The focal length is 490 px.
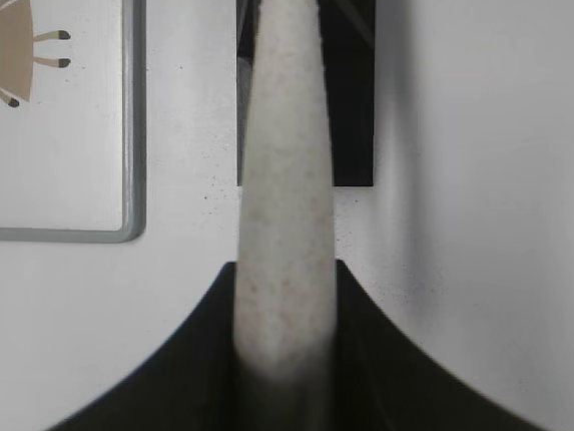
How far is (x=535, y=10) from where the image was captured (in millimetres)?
262

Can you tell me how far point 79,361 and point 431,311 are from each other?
0.703ft

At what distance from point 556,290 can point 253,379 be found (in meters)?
0.249

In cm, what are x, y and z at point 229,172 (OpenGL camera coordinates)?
(-3.4, 2.5, -28.9)

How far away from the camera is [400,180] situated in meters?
0.280

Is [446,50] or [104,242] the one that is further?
[104,242]

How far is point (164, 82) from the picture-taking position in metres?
0.287

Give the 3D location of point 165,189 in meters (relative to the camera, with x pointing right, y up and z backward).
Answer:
(-0.072, 0.015, -0.293)

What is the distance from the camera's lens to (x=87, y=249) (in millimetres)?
301

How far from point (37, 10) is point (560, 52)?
0.293 metres

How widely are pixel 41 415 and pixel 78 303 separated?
0.250 feet

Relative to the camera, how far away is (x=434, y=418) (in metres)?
0.063

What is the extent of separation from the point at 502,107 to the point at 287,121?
223 mm

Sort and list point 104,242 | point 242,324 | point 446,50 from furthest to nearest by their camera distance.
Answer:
point 104,242, point 446,50, point 242,324

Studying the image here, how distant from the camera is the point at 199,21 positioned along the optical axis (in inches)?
11.07

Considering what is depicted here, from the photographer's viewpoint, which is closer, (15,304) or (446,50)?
(446,50)

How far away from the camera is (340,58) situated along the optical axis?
0.883 feet

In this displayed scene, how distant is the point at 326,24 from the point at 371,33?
0.180 feet

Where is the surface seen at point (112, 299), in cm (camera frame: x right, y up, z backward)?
(-10.6, -5.1, -30.3)

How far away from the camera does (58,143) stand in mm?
289

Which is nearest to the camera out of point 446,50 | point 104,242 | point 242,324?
point 242,324

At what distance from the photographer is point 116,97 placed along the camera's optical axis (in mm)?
284

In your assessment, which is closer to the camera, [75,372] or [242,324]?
[242,324]
